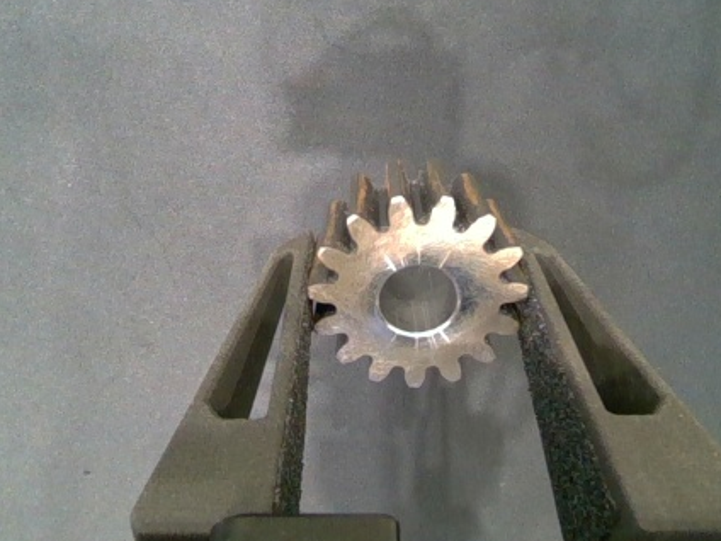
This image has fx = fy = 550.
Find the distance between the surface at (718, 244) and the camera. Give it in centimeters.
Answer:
20.3 cm
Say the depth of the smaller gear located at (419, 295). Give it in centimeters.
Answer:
10.7 cm
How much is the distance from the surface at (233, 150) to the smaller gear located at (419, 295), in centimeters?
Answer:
11.3 cm
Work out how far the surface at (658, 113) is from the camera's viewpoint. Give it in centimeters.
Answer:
18.9 cm
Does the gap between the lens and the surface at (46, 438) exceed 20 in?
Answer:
No
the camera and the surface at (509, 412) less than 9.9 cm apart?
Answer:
No
